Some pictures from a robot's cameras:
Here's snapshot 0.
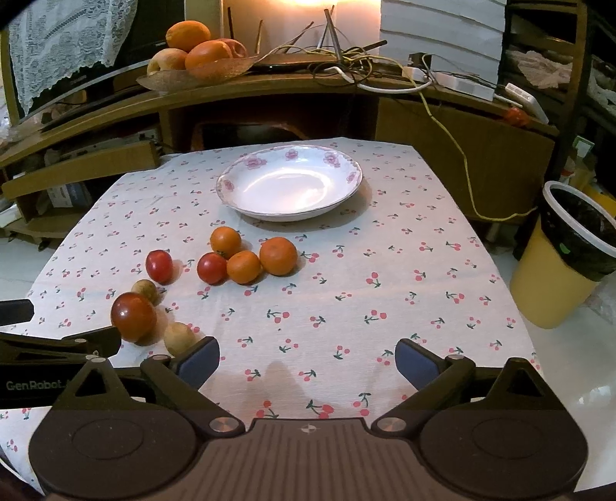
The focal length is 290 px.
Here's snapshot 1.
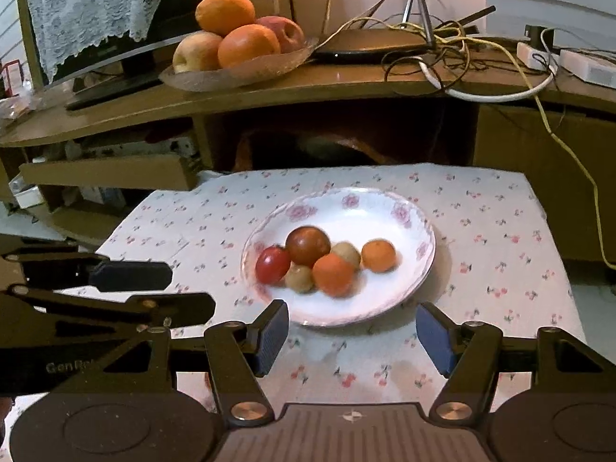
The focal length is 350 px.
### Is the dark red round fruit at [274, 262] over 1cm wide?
Yes

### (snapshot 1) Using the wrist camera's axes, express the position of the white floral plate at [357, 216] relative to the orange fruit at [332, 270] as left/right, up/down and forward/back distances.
Right by 2.3cm; up by 4.9cm; forward by 8.8cm

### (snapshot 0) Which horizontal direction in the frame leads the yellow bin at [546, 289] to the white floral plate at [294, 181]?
Left

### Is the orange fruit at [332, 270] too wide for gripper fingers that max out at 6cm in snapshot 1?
No

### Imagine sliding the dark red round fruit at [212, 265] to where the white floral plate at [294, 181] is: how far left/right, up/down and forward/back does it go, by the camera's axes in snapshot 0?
Right by 6.7cm; up by 11.7cm; forward by 12.5cm

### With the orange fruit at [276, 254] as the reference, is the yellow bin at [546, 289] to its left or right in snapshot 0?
Right

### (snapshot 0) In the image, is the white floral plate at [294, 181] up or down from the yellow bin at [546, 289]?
Up

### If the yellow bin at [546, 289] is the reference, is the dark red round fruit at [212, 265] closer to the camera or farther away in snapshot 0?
Closer

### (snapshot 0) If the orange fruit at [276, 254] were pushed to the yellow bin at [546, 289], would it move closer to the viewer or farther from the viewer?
Farther

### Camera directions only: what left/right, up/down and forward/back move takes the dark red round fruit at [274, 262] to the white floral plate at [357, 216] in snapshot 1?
Right by 7.5cm; up by 4.3cm; forward by 7.7cm

